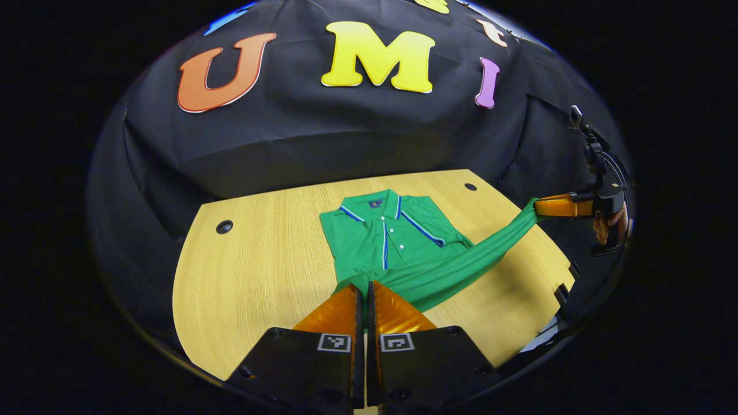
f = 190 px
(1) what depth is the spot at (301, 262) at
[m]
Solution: 0.33 m, roughly.
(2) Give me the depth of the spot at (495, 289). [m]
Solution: Its depth is about 0.29 m.
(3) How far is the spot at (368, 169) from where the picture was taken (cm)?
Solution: Roughly 60 cm.
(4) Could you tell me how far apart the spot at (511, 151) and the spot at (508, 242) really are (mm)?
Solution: Looks like 803 mm.
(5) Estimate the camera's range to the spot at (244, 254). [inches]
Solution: Looks like 13 in.
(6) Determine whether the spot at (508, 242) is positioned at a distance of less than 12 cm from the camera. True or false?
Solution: False
